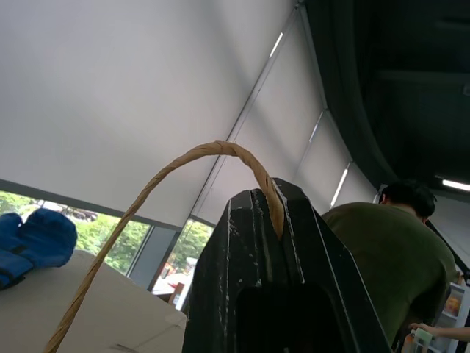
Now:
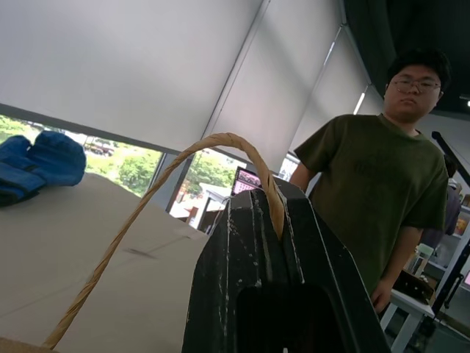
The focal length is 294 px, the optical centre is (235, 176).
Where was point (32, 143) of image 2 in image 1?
[24, 221]
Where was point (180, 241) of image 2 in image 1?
[169, 331]
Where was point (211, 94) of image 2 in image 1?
[203, 169]
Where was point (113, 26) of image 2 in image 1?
[117, 109]
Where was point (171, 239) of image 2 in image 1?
[160, 329]
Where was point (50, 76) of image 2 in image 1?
[51, 153]
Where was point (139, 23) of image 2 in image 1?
[141, 106]
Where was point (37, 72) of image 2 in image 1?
[40, 149]
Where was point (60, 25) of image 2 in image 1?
[69, 108]
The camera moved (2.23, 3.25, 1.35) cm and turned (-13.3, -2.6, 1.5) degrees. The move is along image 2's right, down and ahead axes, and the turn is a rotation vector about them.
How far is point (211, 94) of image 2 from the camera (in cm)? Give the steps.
Match in image 1: (203, 169)
Lens distortion: small
With the camera's turn undone = (203, 169) rotated by (13.3, 2.6, -1.5) degrees = (215, 100)
Shift in y = 100 − 94 = 6 px, too small to triangulate
Depth by eye ≈ 165.7 cm
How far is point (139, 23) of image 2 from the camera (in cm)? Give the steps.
Match in image 1: (141, 106)
Lens distortion: small
With the camera's turn undone = (141, 106) rotated by (13.3, 2.6, -1.5) degrees = (145, 32)
Shift in y = 32 − 23 = 9 px, too small to triangulate
Depth by eye ≈ 104.8 cm
